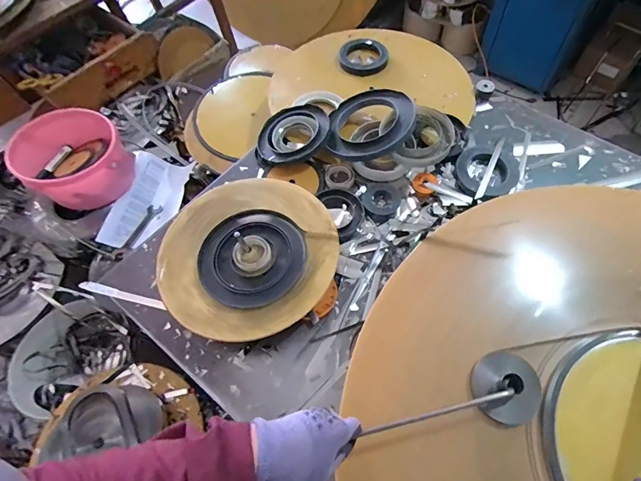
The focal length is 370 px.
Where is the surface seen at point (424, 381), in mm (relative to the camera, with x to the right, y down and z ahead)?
(143, 191, 482)

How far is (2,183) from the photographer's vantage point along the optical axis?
1120 mm

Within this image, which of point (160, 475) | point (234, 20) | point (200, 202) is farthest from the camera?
point (234, 20)

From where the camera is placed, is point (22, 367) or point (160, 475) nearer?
point (160, 475)

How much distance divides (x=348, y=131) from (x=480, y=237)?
1.247ft

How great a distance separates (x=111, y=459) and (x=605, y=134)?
2117 mm

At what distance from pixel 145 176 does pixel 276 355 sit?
663mm

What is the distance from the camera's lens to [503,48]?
1716 mm

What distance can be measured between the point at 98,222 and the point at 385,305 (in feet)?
2.42

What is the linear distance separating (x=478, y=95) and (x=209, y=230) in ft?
2.16

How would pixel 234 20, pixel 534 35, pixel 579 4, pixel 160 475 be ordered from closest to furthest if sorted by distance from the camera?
pixel 160 475 → pixel 579 4 → pixel 534 35 → pixel 234 20

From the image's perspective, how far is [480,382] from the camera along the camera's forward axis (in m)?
0.47

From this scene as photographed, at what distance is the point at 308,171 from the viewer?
29.21 inches

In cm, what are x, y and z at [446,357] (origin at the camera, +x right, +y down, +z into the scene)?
(17.7, 16.4, 49.3)

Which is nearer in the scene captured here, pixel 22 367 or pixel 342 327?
pixel 342 327

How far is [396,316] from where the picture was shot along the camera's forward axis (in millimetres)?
524

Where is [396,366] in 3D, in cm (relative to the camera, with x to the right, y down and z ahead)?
(10.6, 17.3, 49.5)

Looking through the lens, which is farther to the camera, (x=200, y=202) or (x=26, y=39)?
(x=26, y=39)

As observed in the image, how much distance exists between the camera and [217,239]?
626 millimetres

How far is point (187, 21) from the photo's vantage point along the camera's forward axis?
1219 mm

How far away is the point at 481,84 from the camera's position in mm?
809

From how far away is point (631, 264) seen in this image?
0.53 meters

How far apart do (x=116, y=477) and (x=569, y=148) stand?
887 millimetres
